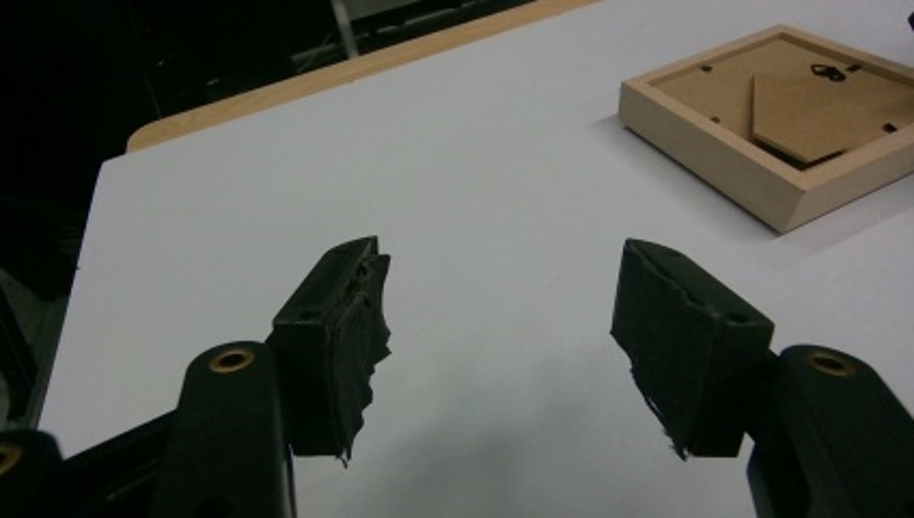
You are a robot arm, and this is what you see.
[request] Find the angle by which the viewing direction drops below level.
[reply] 46 degrees.
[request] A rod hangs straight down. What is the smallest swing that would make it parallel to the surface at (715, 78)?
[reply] 88 degrees.
